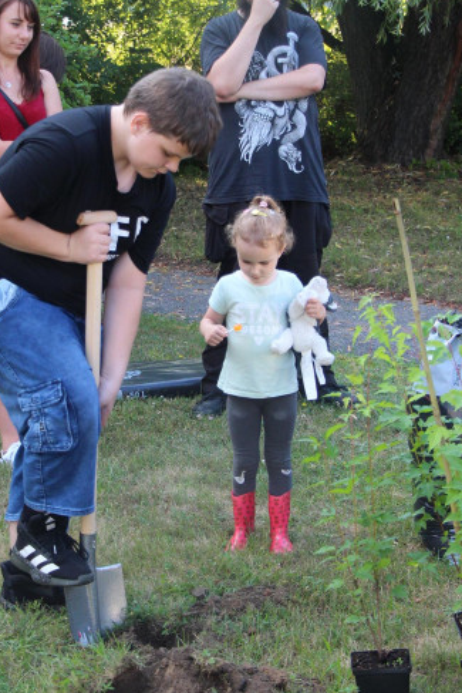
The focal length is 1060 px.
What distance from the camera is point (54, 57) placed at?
550 centimetres

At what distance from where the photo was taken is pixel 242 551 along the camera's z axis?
395 cm

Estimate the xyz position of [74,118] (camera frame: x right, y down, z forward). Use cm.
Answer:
(-46, -67, 310)

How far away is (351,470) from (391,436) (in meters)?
2.12

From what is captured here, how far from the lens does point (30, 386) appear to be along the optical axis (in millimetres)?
3159

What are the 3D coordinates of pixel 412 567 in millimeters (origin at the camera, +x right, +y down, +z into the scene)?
(570, 690, 3364)

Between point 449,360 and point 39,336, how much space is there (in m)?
1.52

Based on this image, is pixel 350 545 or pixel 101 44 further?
pixel 101 44

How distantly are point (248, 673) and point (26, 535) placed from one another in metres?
0.78

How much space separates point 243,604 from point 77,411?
89 cm

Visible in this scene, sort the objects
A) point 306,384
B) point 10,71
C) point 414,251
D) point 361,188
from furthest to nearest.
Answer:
point 361,188 → point 414,251 → point 10,71 → point 306,384

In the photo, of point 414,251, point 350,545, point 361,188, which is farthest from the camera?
point 361,188

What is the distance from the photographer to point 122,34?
53.1ft

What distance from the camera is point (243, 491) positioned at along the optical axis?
4.03 metres

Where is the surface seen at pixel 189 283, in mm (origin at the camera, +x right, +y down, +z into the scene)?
(-412, -625, 10556)

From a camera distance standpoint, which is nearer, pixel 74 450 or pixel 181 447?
pixel 74 450

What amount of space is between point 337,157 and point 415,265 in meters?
6.90

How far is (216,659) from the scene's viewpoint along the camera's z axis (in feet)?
10.1

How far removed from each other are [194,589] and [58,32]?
5018mm

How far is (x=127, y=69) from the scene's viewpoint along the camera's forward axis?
51.9ft

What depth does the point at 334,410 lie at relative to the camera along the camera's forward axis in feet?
18.4

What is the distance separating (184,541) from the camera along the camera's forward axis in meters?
4.07

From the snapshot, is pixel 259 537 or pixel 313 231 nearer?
pixel 259 537
